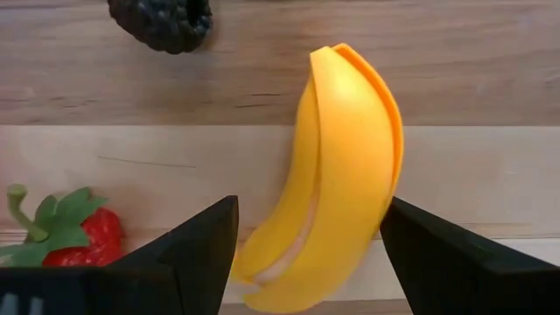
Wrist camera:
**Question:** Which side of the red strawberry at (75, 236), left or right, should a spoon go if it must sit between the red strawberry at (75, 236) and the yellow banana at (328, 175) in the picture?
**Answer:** right

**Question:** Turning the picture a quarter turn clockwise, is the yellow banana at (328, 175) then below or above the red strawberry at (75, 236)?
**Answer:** below

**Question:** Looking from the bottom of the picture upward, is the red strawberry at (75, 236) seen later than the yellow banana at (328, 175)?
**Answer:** no

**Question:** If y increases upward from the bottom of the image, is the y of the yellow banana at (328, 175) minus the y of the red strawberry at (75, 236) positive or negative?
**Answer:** positive

